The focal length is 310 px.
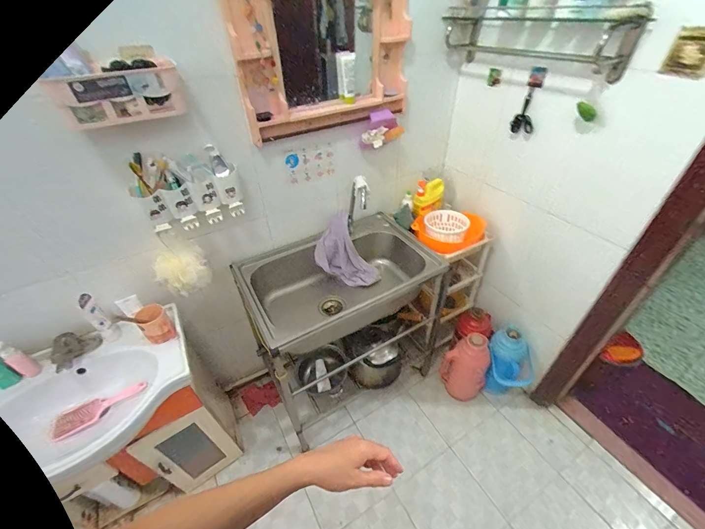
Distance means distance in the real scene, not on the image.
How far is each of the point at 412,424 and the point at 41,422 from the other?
50.48 inches

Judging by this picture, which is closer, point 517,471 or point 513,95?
point 513,95

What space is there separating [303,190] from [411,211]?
0.471 m

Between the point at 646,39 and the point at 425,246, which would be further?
the point at 425,246

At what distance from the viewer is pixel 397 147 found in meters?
1.360

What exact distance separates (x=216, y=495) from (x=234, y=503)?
0.023 metres

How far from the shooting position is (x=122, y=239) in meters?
0.927

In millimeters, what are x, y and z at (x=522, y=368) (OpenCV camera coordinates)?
(717, 438, 1322)

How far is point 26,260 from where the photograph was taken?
85.1 cm

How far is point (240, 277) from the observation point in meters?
1.177

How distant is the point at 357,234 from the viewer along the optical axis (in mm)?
1280

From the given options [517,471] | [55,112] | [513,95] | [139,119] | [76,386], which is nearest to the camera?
[55,112]

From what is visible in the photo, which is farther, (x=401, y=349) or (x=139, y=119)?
(x=401, y=349)

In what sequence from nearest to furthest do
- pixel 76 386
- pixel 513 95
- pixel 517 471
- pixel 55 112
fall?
pixel 55 112 < pixel 76 386 < pixel 513 95 < pixel 517 471

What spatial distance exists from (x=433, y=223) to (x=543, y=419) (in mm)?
1015

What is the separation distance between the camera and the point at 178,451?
1059 millimetres

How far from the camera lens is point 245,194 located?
105.9cm

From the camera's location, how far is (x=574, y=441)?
1349 mm

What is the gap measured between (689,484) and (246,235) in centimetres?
190.7

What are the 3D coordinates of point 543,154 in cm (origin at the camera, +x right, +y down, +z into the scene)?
(67.3, -38.7, 110.3)

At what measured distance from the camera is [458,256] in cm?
121.7

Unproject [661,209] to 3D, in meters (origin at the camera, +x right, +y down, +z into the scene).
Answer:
(0.828, -0.148, 0.837)

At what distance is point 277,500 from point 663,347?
85.18 inches
